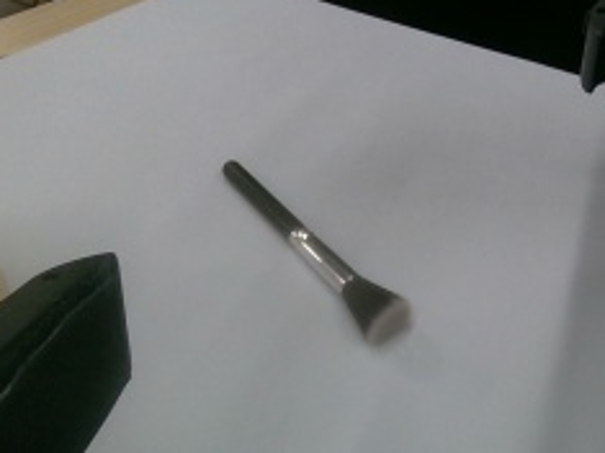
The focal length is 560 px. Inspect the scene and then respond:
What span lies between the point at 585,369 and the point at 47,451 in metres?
0.249

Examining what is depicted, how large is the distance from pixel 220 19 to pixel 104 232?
11.17 inches

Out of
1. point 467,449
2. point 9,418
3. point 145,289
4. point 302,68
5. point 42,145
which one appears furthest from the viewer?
point 302,68

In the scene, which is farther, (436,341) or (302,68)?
(302,68)

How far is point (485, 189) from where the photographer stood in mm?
349

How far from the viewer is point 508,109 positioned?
42.4 centimetres

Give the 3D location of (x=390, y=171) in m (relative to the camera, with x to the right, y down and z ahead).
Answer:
(0.057, -0.035, 0.357)

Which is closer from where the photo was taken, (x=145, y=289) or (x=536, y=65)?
(x=145, y=289)

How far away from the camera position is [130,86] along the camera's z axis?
414 millimetres

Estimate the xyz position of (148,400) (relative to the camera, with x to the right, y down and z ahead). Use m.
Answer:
(-0.063, 0.071, 0.230)

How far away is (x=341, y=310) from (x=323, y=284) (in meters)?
0.018

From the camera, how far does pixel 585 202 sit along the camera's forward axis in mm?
344

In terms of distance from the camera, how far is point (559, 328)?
0.269 m

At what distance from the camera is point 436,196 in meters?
0.340

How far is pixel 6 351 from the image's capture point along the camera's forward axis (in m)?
0.065

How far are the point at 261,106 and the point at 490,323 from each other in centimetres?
22.5

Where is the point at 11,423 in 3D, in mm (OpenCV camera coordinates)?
(-32, 22, 63)

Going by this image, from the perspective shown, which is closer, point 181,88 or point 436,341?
point 436,341

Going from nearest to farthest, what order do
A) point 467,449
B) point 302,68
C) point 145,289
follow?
point 467,449 → point 145,289 → point 302,68

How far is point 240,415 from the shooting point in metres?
0.227

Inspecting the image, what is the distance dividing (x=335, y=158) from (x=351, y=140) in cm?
2.4

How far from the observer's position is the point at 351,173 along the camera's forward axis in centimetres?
35.3
